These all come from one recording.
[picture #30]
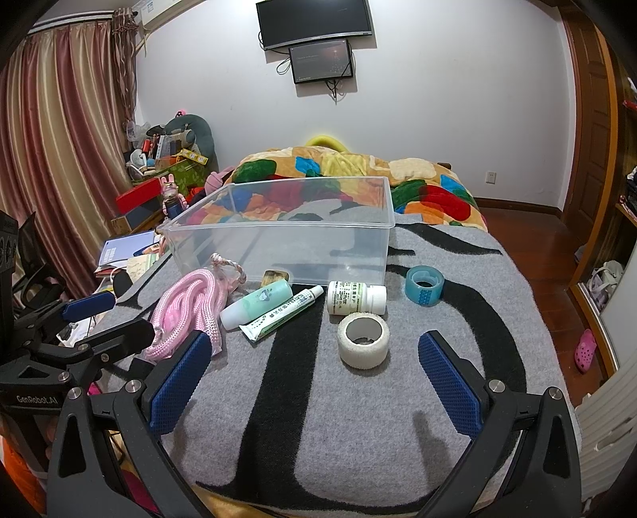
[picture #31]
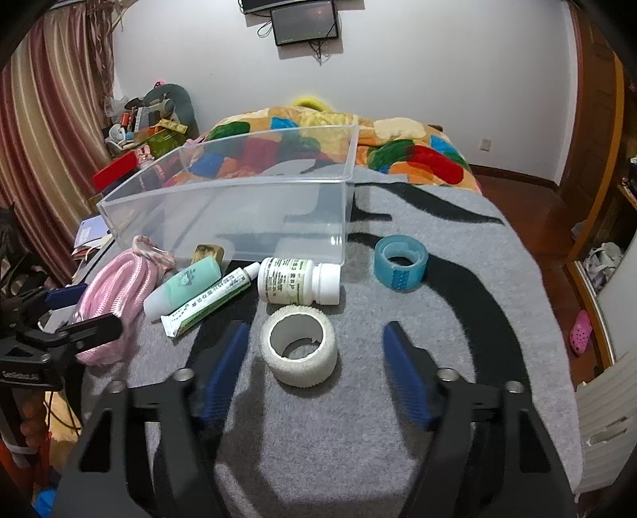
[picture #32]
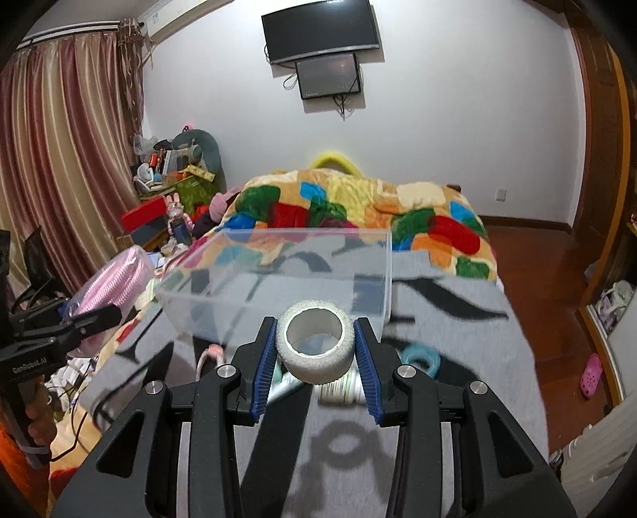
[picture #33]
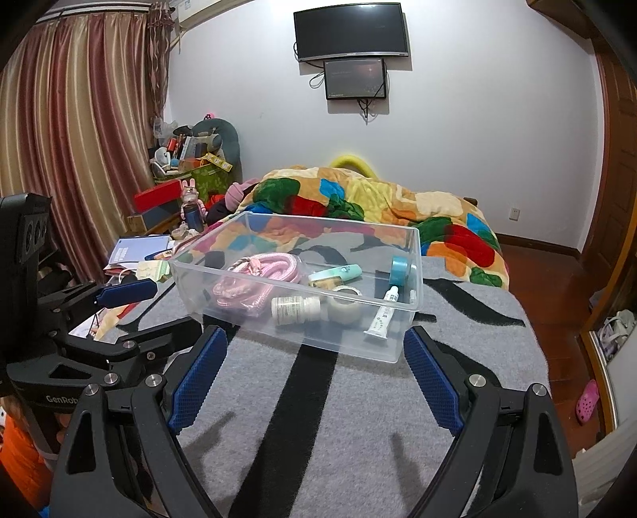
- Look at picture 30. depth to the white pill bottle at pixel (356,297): 0.199 metres
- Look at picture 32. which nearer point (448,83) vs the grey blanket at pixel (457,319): the grey blanket at pixel (457,319)
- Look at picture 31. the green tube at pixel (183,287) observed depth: 0.157 metres
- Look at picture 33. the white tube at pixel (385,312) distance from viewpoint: 0.180 metres
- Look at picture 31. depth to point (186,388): 0.065 metres
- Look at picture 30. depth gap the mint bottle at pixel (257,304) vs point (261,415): 0.072 metres
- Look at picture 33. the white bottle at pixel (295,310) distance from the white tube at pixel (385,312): 0.076 metres
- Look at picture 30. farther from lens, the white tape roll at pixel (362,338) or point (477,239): point (477,239)
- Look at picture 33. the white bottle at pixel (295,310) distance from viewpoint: 0.210 metres
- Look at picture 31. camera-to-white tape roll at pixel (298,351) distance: 0.135 metres
